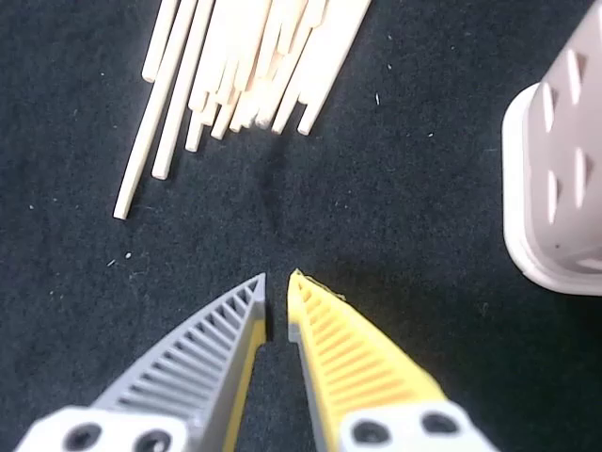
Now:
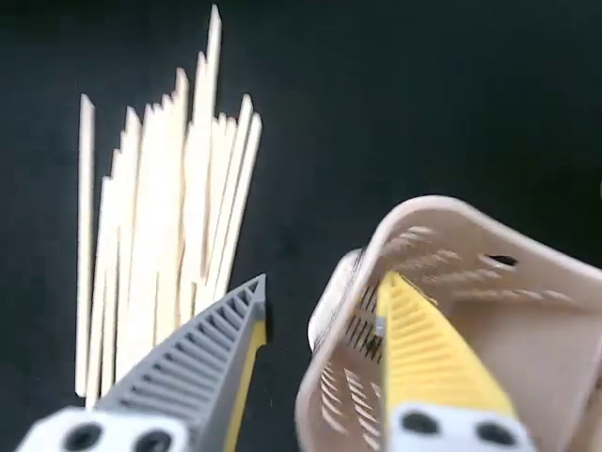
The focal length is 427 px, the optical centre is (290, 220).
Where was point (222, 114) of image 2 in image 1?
out of view
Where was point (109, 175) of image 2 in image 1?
out of view
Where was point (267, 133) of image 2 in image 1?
out of view
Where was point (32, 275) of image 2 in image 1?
out of view
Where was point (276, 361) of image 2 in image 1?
[452, 66]
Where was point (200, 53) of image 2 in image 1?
out of view
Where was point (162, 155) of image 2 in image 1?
out of view
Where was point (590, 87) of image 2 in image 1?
out of view
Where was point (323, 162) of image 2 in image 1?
out of view
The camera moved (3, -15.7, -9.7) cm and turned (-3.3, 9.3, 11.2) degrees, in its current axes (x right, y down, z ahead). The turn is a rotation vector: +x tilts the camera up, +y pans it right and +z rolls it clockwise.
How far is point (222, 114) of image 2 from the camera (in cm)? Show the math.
Match in image 1: out of view, so can't triangulate
Estimated depth ~ 28.6 cm
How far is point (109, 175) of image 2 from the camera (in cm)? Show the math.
Match in image 1: out of view, so can't triangulate
Estimated depth ~ 28.2 cm
